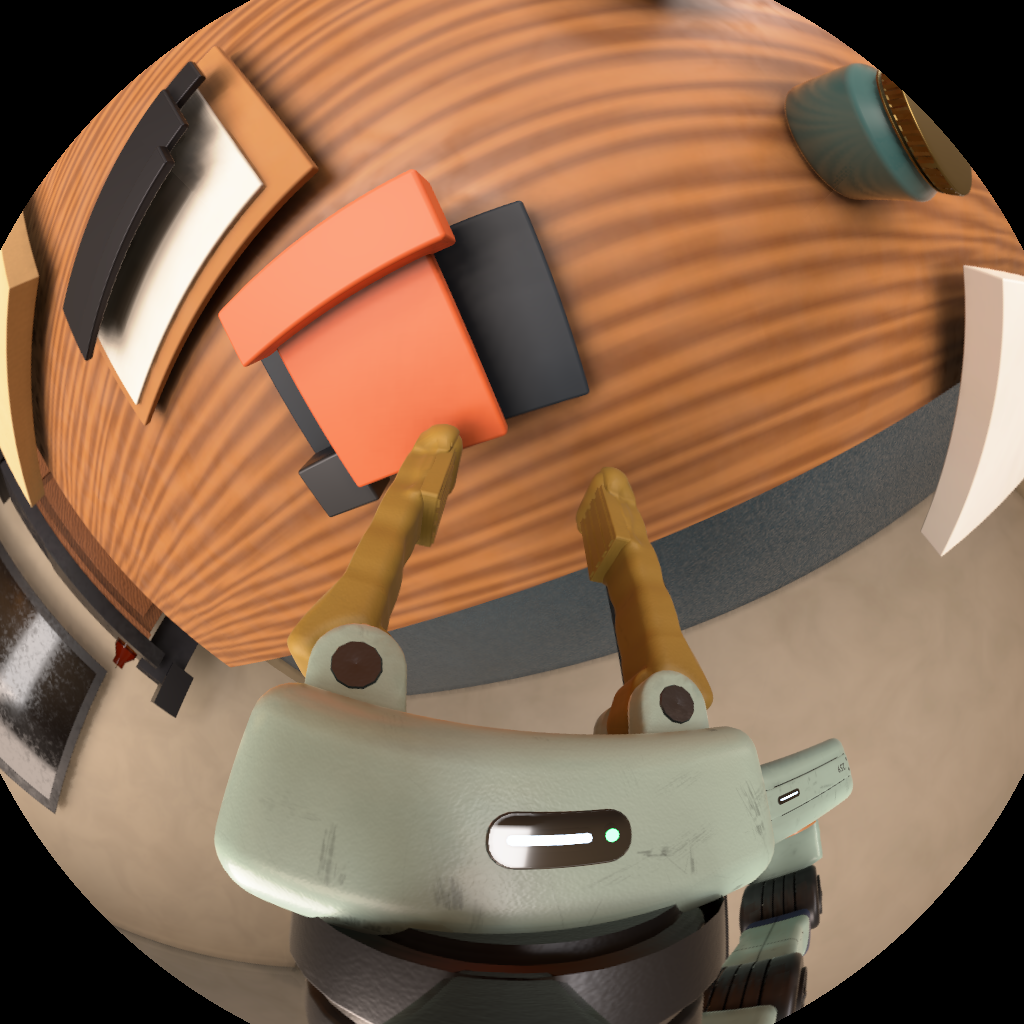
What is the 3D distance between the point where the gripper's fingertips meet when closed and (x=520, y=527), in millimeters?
101

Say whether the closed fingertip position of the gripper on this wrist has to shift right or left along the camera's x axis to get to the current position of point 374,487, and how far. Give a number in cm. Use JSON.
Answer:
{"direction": "left", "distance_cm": 7.8}

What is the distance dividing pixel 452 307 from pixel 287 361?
78mm

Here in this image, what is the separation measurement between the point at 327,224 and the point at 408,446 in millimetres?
99

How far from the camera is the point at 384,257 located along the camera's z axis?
3.40 inches

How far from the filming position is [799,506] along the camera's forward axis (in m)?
1.136

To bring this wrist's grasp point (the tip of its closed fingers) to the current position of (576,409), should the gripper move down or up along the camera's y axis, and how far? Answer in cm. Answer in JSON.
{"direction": "up", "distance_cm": 4.3}

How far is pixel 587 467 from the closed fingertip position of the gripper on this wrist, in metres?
0.081

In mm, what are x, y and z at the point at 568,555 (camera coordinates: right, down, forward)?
(41, 32, 248)

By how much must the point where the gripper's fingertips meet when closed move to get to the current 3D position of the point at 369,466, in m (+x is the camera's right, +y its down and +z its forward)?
(-0.071, -0.009, 0.017)

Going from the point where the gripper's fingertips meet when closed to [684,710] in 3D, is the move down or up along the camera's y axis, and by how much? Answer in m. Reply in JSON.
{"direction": "down", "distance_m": 0.054}

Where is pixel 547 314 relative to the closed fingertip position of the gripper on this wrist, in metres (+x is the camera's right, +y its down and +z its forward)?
(0.012, -0.076, 0.003)

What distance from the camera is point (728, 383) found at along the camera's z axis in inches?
6.45

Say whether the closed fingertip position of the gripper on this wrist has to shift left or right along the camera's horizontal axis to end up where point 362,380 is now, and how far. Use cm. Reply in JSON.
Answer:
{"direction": "left", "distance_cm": 6.6}

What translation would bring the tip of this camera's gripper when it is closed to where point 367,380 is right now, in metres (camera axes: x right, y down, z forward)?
(-0.064, -0.041, -0.008)

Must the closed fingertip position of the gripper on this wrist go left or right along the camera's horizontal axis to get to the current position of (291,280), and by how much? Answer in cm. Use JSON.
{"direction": "left", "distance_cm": 8.4}

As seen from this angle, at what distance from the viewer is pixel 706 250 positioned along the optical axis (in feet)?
0.396

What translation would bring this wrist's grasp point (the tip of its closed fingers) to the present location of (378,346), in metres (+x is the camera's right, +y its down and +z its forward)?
(-0.057, -0.052, -0.017)

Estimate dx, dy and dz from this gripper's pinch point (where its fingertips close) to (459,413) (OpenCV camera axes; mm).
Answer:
(-26, -27, 1)
